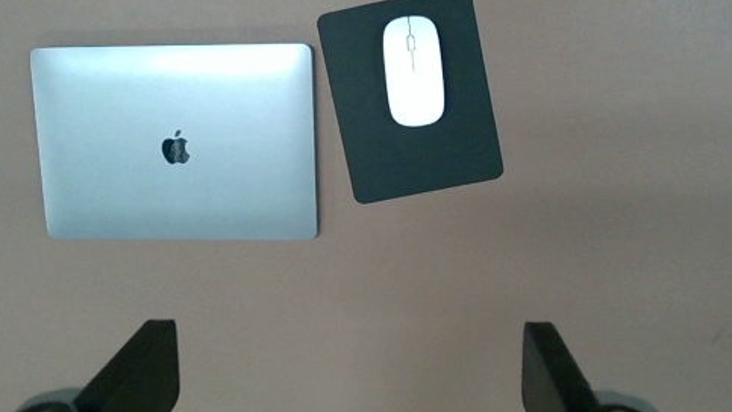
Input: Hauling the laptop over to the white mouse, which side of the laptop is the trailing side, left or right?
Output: Left.
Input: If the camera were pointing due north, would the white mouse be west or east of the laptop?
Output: East.
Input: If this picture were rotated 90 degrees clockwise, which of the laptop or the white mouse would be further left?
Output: The laptop.
